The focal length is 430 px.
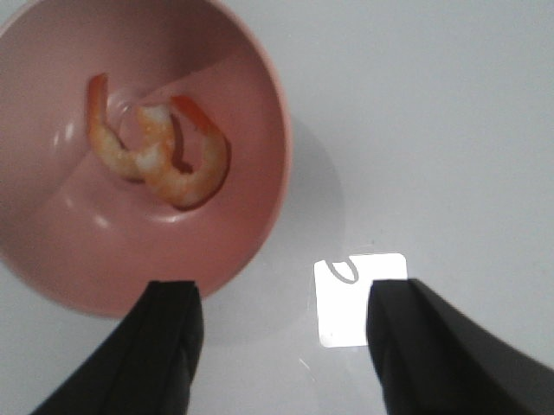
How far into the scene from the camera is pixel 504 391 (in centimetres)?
6.7

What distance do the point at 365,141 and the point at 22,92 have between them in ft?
0.555

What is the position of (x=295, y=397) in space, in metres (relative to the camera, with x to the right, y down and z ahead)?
(0.012, 0.113, 0.243)

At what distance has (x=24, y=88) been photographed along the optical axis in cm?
19.2

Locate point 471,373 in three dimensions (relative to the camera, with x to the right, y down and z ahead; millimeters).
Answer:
(34, 31, 75)

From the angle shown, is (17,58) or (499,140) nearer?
(17,58)

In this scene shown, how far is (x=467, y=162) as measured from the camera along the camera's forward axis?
0.769 feet

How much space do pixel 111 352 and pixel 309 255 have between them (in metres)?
0.158

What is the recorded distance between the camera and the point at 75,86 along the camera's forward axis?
212 millimetres

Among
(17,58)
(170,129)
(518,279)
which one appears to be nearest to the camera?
(17,58)

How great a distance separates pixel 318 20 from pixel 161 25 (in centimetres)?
8.5

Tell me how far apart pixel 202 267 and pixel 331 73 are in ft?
0.406

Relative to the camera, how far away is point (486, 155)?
23.4cm

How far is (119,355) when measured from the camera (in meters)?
0.089

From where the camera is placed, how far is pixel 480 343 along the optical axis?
0.080 m

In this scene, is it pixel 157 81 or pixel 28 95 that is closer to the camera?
pixel 28 95

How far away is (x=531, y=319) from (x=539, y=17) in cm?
16.4

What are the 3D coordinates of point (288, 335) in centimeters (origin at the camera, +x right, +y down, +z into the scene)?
(0.8, 7.8, 24.1)

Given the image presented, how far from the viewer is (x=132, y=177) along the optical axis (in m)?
0.227

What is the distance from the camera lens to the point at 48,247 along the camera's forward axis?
196 mm

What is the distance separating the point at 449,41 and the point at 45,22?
0.646 ft

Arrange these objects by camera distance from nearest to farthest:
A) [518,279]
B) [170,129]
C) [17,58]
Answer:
1. [17,58]
2. [170,129]
3. [518,279]
